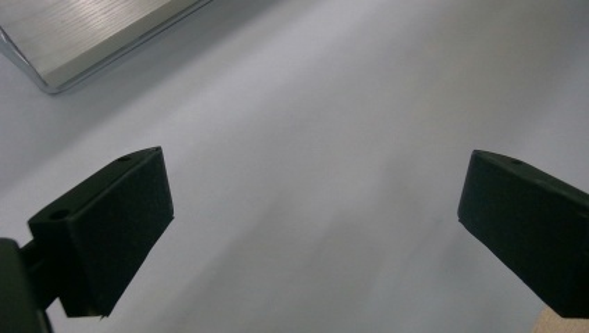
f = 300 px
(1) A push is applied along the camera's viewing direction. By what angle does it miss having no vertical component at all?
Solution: approximately 61°
